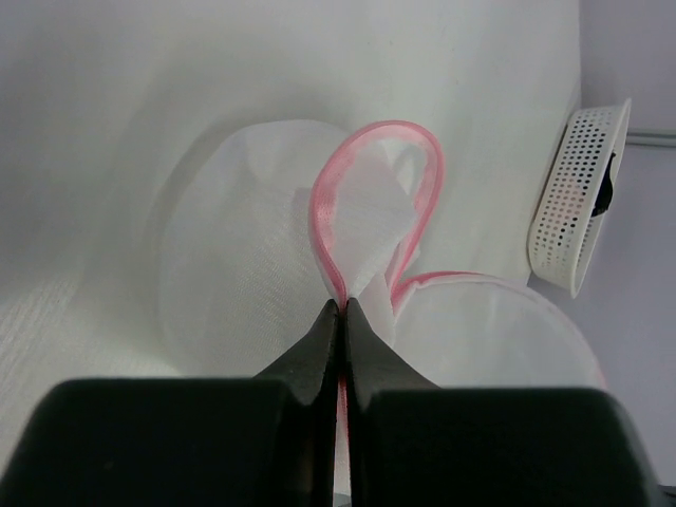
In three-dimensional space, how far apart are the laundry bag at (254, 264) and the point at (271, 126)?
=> About 0.074 m.
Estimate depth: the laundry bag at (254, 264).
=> 0.220 m, roughly.
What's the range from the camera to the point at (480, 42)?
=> 0.393 m from the camera.
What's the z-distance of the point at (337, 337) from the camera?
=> 0.112 m or so.
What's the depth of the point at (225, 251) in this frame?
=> Close to 0.213 m.
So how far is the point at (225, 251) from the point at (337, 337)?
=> Roughly 0.120 m.
